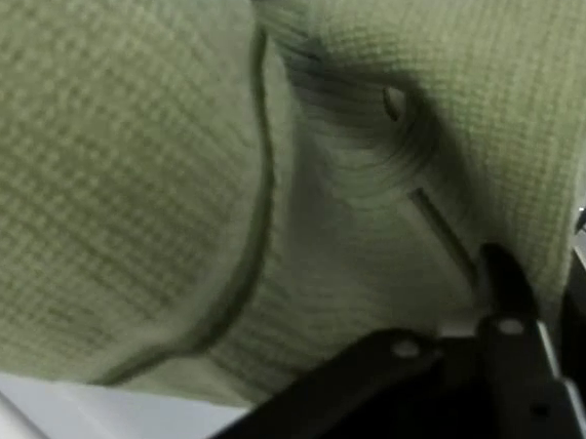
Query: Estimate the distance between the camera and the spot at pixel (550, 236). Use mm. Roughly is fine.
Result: Close to 142 millimetres.
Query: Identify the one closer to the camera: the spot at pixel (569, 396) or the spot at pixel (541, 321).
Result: The closer one is the spot at pixel (569, 396).
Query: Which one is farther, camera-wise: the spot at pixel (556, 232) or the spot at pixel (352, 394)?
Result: That's the spot at pixel (556, 232).
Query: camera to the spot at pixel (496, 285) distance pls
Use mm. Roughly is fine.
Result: I'd estimate 143 millimetres.
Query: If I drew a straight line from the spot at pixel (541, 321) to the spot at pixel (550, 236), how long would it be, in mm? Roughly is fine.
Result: ~23 millimetres
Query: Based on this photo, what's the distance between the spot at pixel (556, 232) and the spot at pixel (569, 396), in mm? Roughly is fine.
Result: approx 52 millimetres
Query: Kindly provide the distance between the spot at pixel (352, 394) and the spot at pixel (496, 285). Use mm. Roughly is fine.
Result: The distance is about 48 millimetres.
